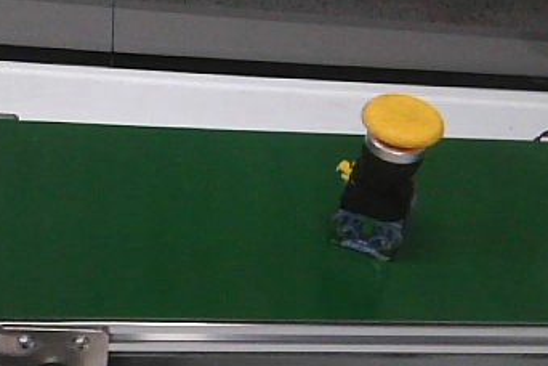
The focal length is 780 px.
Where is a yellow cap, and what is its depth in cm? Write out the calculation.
Pixel: (402, 121)
Edges: (362, 121), (443, 121)
Size in the image = 443 - 362 = 81 px
True size: about 3.7 cm
Distance from the camera = focal length * true size / size in the image = 780 * 3.7 / 81 = 35.6 cm
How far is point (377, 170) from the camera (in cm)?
37.0
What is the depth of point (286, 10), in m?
0.60
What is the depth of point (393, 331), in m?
0.37
